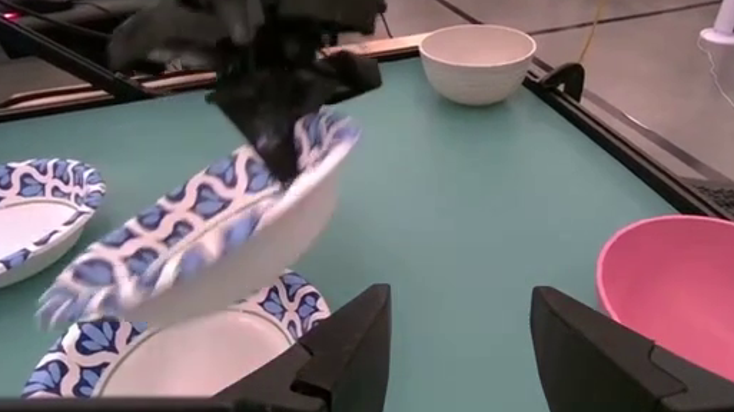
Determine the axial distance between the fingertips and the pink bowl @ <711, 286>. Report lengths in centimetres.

Approx. 20 centimetres

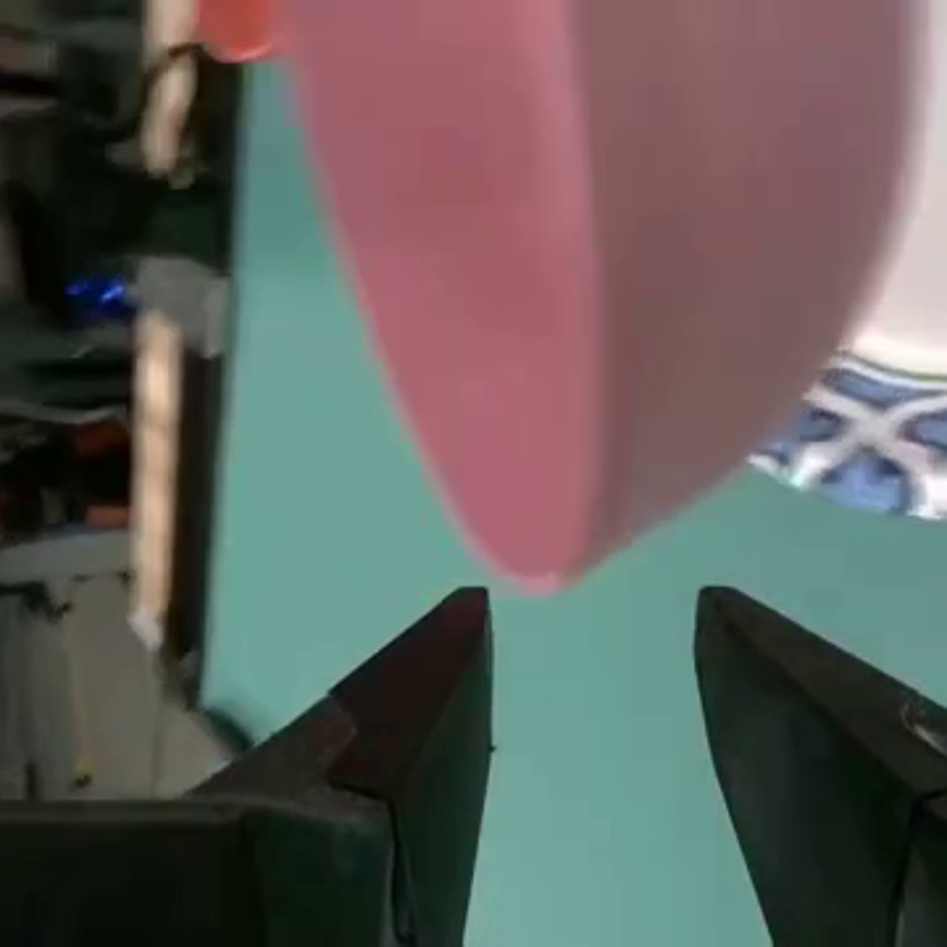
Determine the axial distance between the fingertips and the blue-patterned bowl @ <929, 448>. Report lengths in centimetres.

Approx. 10 centimetres

